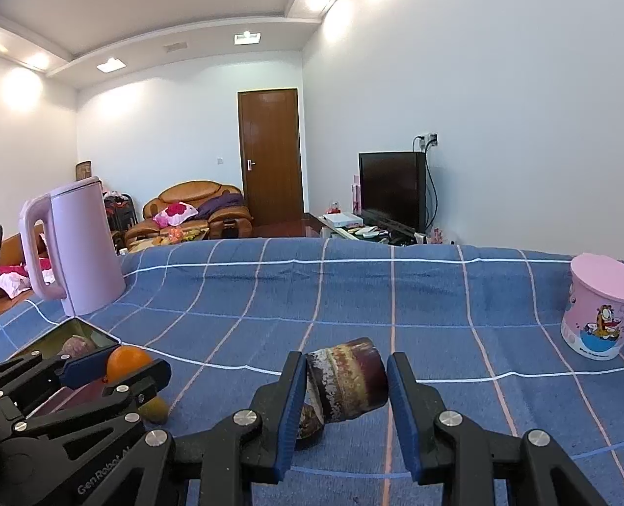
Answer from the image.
Query: Let me know the depth of pixel x=302, y=30. I need it in m.
Result: 3.16 meters
Query: Next, the distance between pixel x=302, y=30 and pixel x=331, y=338. I need it in m.
Result: 4.17 meters
Query: Give the depth of pixel x=184, y=231 relative to the camera. I need it in m.
Result: 2.34 meters
Query: Is pixel x=325, y=34 more distant from the camera than 1.3 meters? Reply YES or NO.
Result: YES
Query: how far away is pixel x=331, y=338 from the camera in this shot
I need it in m.
Result: 0.30 meters
Query: Looking at this photo, what's the depth of pixel x=200, y=134? I need it in m.
Result: 3.86 meters
Query: Which is nearest the camera out of pixel x=550, y=304 and pixel x=415, y=38?
Result: pixel x=550, y=304
